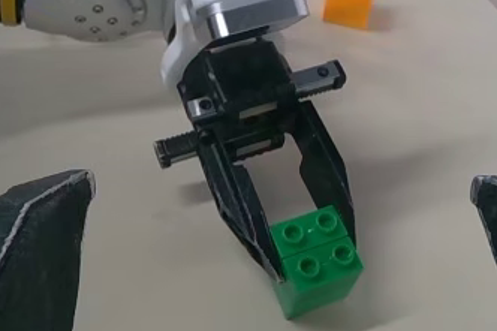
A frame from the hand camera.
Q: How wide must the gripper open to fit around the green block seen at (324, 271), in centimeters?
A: Approx. 4.0 centimeters
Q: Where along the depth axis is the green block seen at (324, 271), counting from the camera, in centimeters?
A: Approx. 24.1 centimeters
